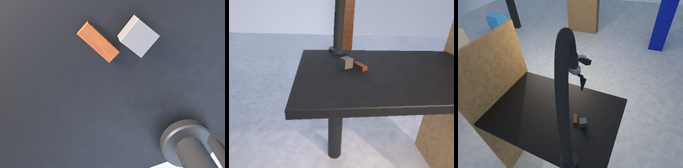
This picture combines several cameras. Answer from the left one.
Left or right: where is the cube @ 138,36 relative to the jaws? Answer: Right.
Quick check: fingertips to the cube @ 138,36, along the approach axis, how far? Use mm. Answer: About 225 mm.
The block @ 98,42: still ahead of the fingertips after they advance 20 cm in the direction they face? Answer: Yes.
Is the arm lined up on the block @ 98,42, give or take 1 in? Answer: Yes.
